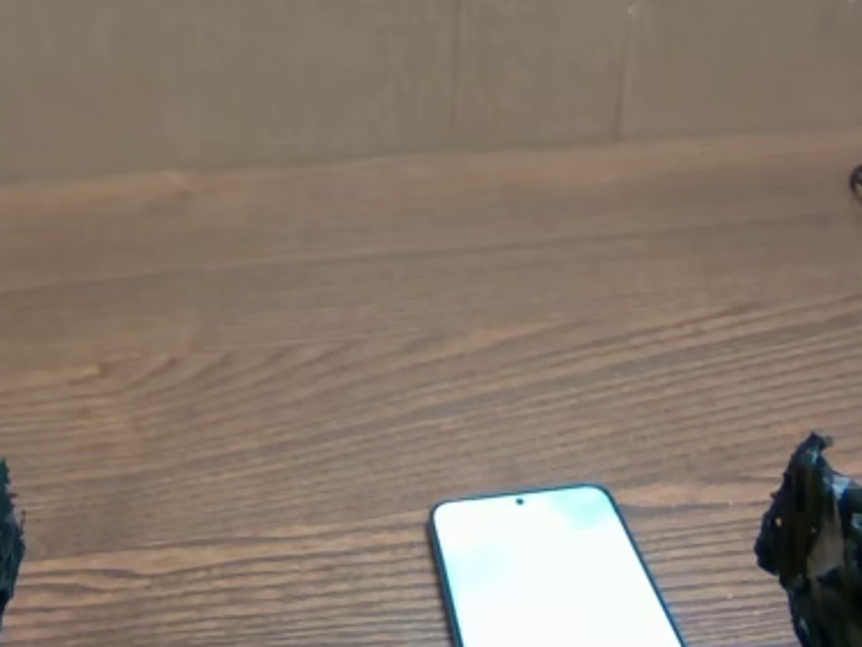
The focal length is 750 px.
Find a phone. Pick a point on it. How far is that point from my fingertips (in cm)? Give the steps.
Where the fingertips would meet: at (365, 510), depth ≈ 9.5 cm
Phone: at (546, 579), depth ≈ 26.8 cm
Forward = object depth - fingertip depth = 26.8 - 9.5 = 17.3 cm
Right of the fingertips ≈ 6.4 cm
Down from the fingertips ≈ 8.7 cm
Straight-line distance = √(forward² + right² + down²) = √(17.3² + 6.4² + 8.7²) = 20.4 cm
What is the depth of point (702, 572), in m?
0.279
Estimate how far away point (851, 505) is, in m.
0.079
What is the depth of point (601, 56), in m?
0.616
